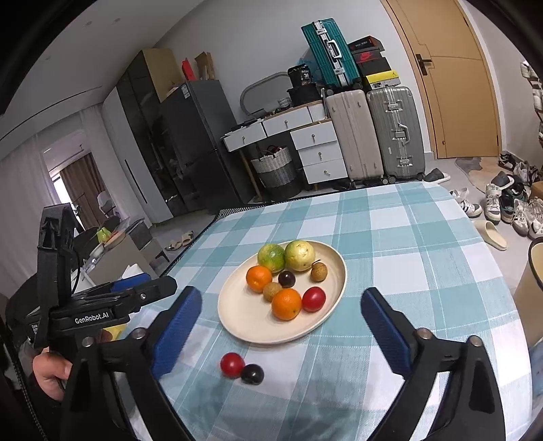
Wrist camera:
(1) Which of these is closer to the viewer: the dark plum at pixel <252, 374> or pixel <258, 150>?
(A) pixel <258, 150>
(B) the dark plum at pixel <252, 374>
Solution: B
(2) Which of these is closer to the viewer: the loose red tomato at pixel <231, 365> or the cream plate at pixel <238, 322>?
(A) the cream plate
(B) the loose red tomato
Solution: B
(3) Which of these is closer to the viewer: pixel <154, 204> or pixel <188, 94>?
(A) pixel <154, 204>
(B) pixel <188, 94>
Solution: B
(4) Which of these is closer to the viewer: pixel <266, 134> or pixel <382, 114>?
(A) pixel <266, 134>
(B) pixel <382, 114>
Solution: B
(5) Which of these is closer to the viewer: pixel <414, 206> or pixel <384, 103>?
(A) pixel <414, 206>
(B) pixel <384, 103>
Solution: A
